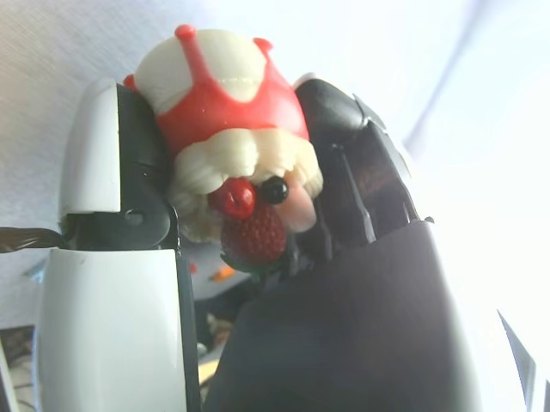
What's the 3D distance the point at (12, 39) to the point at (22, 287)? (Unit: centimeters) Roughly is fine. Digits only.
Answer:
27
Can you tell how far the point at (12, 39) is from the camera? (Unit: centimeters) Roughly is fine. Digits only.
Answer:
10
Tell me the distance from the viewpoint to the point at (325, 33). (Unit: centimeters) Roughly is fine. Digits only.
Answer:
18
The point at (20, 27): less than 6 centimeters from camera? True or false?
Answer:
False.
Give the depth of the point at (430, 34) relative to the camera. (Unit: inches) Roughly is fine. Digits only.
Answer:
10
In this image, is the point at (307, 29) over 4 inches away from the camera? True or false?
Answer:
True.
